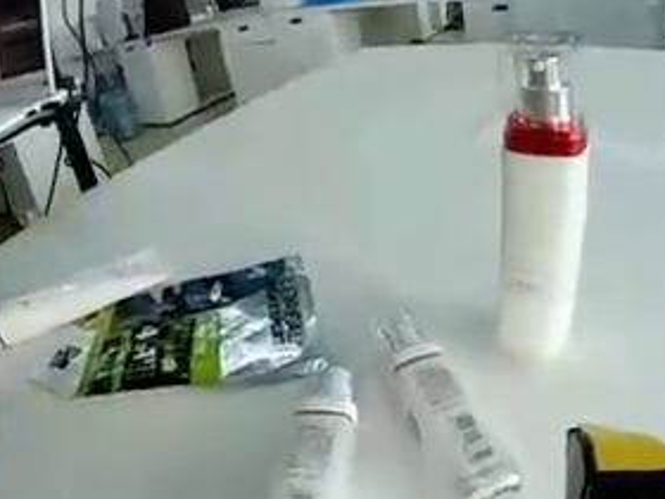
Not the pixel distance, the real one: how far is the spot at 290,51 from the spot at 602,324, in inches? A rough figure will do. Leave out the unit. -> 109
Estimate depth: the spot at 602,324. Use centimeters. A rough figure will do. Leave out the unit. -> 26
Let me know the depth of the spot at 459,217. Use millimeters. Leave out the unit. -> 397
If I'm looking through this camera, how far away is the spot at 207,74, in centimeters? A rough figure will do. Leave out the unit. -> 368
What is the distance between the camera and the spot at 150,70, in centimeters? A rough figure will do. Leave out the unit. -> 336
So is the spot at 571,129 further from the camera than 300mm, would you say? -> nope
